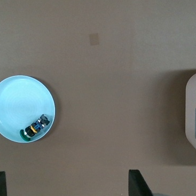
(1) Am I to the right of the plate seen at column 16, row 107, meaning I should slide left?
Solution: Yes
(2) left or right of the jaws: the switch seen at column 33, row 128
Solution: left
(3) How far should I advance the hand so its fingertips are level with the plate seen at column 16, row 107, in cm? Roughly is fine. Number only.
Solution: 41
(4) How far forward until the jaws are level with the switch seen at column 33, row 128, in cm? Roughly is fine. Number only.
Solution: 37
